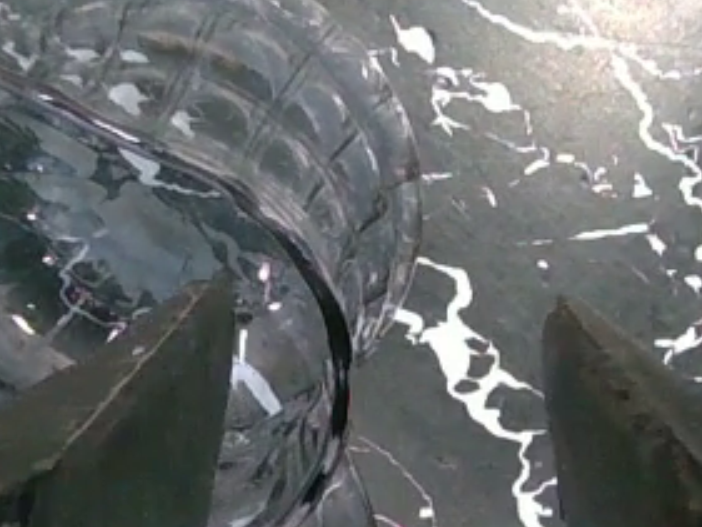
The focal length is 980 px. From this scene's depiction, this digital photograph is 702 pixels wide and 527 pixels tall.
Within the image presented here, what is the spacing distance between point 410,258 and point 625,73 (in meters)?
0.07

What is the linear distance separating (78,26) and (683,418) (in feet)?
0.53

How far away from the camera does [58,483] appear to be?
0.08 meters

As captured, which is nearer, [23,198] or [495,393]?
[23,198]

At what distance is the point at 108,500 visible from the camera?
0.09 m

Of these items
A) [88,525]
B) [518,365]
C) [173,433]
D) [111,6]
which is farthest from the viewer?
[518,365]

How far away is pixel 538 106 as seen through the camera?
222 mm

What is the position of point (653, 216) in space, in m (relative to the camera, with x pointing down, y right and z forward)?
(-0.012, 0.073, 0.233)

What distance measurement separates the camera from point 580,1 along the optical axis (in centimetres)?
21.3

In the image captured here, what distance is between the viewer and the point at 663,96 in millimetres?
222

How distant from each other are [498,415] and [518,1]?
10.5 cm

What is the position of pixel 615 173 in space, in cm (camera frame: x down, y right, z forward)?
(-2.1, 6.3, 22.9)

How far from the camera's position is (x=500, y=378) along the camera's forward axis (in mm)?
248

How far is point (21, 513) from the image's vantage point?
0.07m

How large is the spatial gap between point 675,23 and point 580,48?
0.073ft

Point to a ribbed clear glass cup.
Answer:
[116,231]

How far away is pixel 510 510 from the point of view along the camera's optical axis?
263mm

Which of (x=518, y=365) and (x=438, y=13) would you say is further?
(x=518, y=365)
